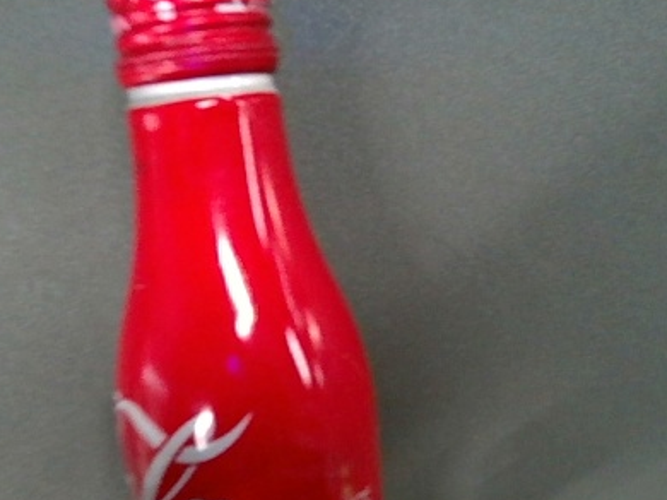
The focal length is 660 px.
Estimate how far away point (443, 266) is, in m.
0.15
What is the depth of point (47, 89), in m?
0.14
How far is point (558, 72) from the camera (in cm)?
14.3
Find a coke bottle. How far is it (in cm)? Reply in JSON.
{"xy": [240, 416], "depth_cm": 11.4}
